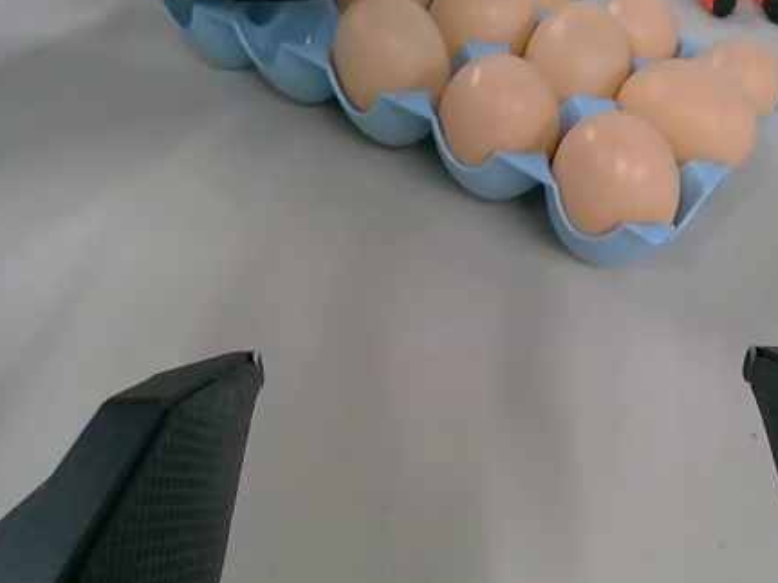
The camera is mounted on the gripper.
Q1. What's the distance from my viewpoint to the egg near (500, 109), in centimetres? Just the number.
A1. 23.5

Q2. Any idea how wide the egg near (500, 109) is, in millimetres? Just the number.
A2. 40

